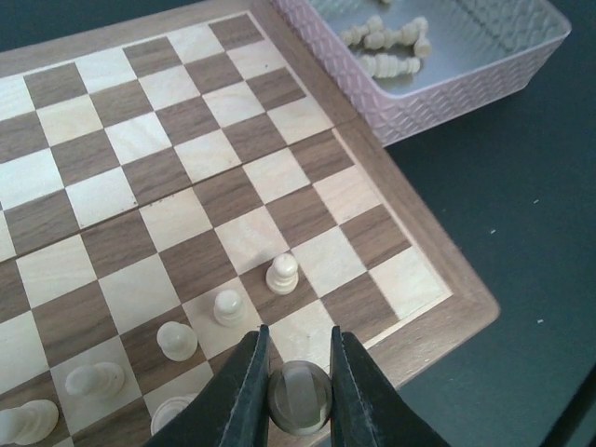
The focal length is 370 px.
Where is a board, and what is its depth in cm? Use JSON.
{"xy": [170, 160], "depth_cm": 20.7}
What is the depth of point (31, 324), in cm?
16.5
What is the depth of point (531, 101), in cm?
29.5
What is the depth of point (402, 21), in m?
0.315
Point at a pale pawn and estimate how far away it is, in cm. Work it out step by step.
Position in the image: (177, 337)
Edges: (163, 353), (189, 328)
Span in pixels = √((189 - 163)² + (353 - 328)²) = 36 px
Physical span ≈ 1.4 cm
Distance = focal length × physical span / span in pixels = 370 × 1.4 / 36 = 14.4 cm
